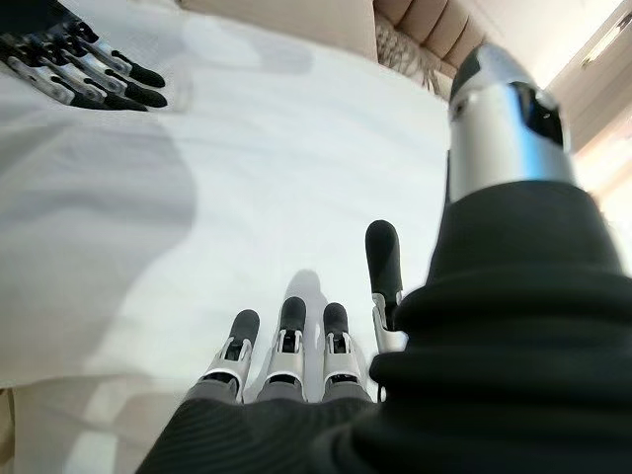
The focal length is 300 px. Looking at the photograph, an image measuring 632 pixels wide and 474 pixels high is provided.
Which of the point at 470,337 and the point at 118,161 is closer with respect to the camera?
the point at 470,337

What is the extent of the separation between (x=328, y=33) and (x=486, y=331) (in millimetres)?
938

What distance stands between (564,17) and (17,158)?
2613 mm

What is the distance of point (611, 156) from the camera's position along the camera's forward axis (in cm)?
213.3

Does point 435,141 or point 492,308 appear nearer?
point 492,308

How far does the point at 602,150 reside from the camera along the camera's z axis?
2.15 m

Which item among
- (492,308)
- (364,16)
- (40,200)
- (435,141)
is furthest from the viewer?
(364,16)

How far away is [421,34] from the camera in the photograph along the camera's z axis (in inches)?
49.88

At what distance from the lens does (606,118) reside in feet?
6.71

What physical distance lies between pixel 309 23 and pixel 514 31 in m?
1.64

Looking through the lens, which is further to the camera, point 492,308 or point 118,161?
point 118,161

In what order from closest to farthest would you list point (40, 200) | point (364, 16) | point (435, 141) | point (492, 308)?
point (492, 308) < point (40, 200) < point (435, 141) < point (364, 16)

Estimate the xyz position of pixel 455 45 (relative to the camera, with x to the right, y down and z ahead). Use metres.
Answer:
(0.670, -0.906, 1.398)

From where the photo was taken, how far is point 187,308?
0.15m

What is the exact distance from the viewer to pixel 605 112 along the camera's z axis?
2.03 meters

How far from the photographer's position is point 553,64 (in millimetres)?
2061

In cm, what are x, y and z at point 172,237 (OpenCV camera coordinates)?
(-7.7, -0.3, 17.0)

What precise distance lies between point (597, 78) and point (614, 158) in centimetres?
57.4

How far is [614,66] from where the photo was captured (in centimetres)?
187.6

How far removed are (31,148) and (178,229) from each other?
0.09m

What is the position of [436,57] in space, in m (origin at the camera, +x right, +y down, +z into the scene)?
(0.581, -0.847, 1.392)

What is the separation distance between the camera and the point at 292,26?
726 mm

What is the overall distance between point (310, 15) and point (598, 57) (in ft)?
7.37
